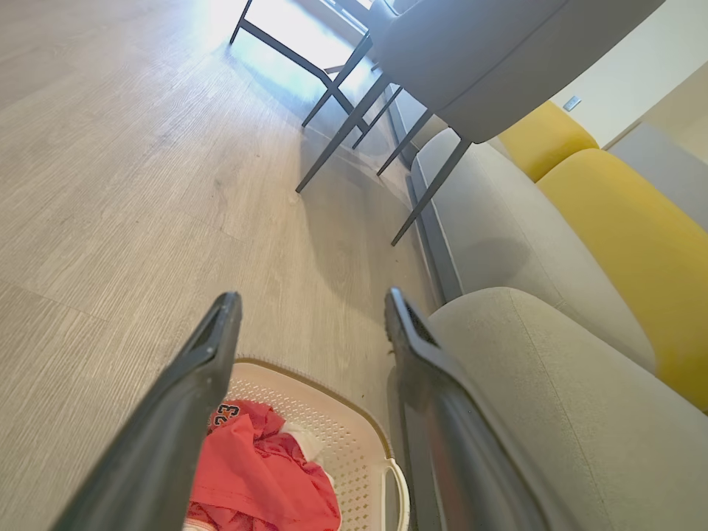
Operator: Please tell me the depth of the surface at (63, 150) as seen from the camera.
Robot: 26.1 inches
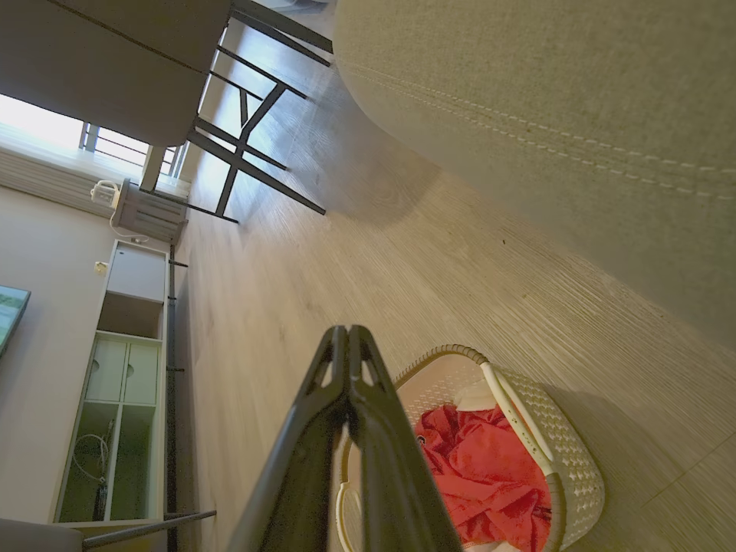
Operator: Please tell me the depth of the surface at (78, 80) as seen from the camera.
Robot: 27.9 inches
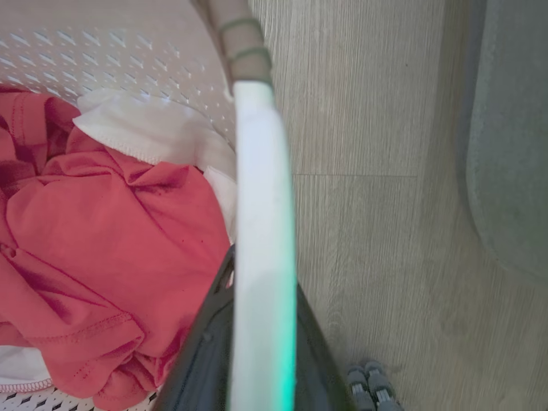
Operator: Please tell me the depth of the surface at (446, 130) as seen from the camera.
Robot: 12.8 inches
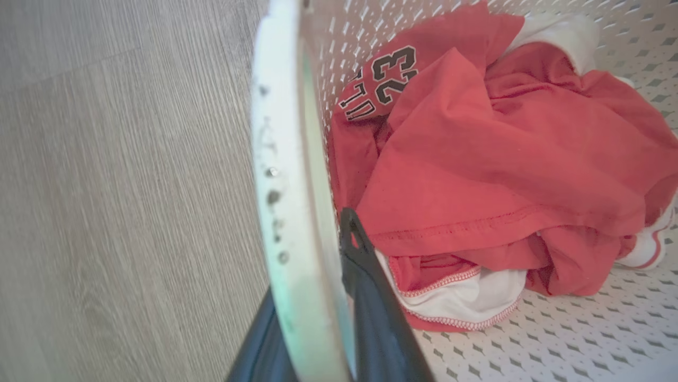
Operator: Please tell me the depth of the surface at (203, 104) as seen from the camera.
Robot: 9.9 inches
